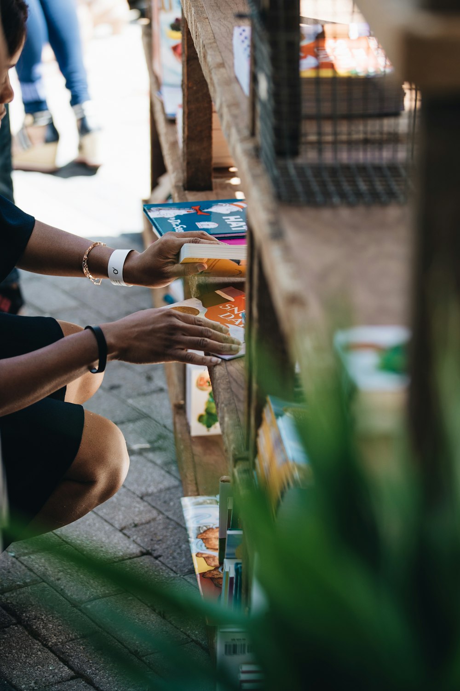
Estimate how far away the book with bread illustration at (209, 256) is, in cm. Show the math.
Edge pixels: (178, 259), (246, 261)
Physical size ≈ 9.9 cm
Apparent size = sqrt((246 - 178)^2 + (261 - 259)^2) = 68 px
Focal length ≈ 1740 px
Depth = focal length * physical size / apparent size = 1740 * 9.9 / 68 = 253.3 cm
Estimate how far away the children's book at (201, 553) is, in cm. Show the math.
Edge pixels: (199, 495), (204, 598)
Physical size ≈ 16.0 cm
Apparent size = sqrt((204 - 199)^2 + (598 - 495)^2) = 103 px
Depth = focal length * physical size / apparent size = 1740 * 16.0 / 103 = 270.3 cm
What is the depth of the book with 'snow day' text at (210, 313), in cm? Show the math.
Edge pixels: (166, 306), (244, 306)
Physical size ≈ 11.3 cm
Apparent size = 244 - 166 = 78 px
Depth = focal length * physical size / apparent size = 1740 * 11.3 / 78 = 252.1 cm
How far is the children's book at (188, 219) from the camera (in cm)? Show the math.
Edge pixels: (148, 220), (246, 215)
Physical size ≈ 15.4 cm
Apparent size = sqrt((246 - 148)^2 + (220 - 215)^2) = 98 px
Depth = focal length * physical size / apparent size = 1740 * 15.4 / 98 = 273.4 cm
